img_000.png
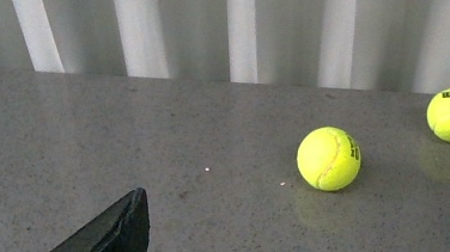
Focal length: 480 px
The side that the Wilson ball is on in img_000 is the right.
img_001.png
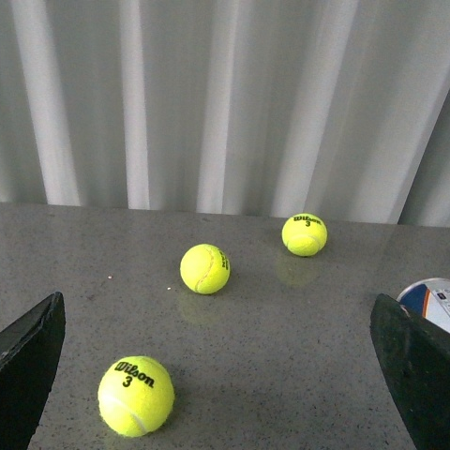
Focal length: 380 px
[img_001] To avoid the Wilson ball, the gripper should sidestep right.
